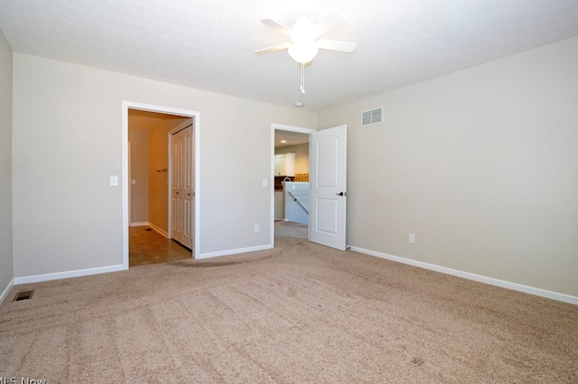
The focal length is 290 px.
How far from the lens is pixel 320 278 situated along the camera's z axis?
3240 millimetres

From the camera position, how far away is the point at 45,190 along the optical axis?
3.03 m

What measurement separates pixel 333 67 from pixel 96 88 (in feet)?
8.93

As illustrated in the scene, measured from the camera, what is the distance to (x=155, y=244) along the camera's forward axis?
4.98m

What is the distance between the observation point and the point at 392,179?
4.05 meters

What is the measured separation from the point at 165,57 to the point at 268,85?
4.23 feet

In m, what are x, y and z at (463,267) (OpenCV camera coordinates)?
(2.02, 0.88, 3.30)

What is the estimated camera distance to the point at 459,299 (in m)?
2.66

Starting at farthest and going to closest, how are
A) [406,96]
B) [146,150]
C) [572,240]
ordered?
[146,150] → [406,96] → [572,240]

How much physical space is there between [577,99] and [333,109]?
3019 millimetres

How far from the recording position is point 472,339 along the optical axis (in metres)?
1.97

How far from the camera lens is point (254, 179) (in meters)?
4.56

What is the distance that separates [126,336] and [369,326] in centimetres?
173

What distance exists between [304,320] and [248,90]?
3.06 m

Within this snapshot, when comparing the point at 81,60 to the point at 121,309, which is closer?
the point at 121,309

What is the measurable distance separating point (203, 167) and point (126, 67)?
149 centimetres

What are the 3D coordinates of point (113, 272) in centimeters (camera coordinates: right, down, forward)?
(-208, 96, 336)

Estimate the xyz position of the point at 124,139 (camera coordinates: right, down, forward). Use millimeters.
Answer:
(-2004, -642, 3465)

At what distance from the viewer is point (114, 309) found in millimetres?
2364

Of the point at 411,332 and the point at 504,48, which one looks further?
the point at 504,48

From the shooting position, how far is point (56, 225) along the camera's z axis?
3100mm

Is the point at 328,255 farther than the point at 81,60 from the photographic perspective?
Yes

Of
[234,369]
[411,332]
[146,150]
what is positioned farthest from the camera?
[146,150]
